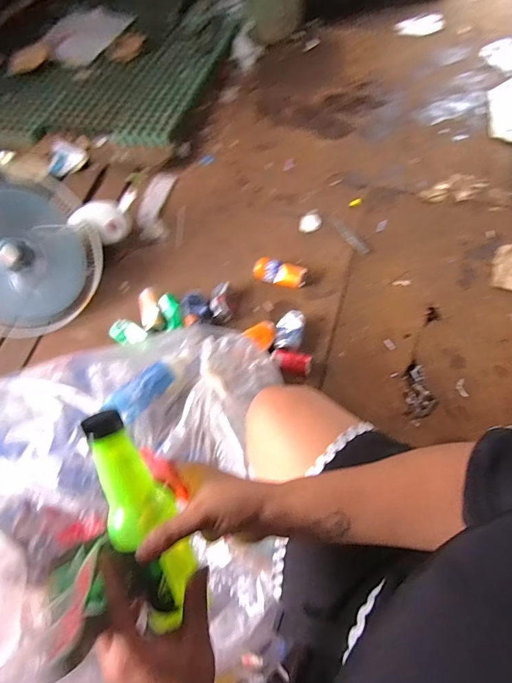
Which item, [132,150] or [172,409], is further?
[132,150]

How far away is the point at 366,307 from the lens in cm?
117.2

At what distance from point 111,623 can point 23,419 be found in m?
0.689

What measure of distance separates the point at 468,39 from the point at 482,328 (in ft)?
4.739

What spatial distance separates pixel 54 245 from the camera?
117.6 centimetres

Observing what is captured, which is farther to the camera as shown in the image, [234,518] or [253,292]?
[253,292]

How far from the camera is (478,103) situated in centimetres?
154.4

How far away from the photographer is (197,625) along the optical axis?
29.8 cm

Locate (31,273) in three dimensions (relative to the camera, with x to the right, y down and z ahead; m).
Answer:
(-0.625, -0.184, 1.151)

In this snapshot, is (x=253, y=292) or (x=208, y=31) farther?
(x=208, y=31)

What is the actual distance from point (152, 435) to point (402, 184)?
3.962 ft

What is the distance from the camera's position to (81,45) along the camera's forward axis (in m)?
1.815

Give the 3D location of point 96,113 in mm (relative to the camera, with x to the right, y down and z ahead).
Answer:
(-596, -844, 1585)

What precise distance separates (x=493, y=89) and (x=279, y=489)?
73.43 inches

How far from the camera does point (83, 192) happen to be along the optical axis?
1514mm

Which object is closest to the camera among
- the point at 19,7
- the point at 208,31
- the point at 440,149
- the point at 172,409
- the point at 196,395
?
the point at 196,395

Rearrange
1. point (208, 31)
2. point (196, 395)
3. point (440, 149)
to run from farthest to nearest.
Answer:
1. point (208, 31)
2. point (440, 149)
3. point (196, 395)

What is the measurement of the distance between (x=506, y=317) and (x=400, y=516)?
104.2 centimetres

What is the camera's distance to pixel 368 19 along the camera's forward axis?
78.11 inches

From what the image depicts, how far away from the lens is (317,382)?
3.517 feet

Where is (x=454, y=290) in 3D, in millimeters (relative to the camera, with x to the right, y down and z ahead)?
(580, -146, 1193)

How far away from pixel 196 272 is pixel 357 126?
862 mm

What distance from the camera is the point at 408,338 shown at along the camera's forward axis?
1126mm
